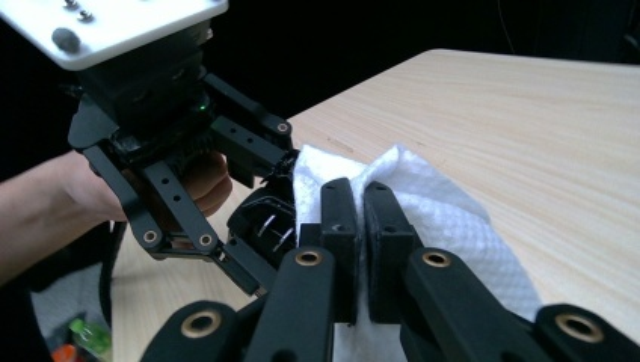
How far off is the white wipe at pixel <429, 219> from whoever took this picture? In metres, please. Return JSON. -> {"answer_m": 0.103}
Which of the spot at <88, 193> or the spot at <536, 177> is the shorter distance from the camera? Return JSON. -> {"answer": "spot at <88, 193>"}
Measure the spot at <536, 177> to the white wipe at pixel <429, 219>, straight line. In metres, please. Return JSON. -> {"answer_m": 0.233}
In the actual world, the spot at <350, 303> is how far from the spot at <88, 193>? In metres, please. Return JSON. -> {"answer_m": 0.182}
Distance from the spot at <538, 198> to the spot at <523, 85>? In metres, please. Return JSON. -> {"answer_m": 0.222}
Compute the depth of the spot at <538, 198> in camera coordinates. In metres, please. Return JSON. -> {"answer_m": 0.260}
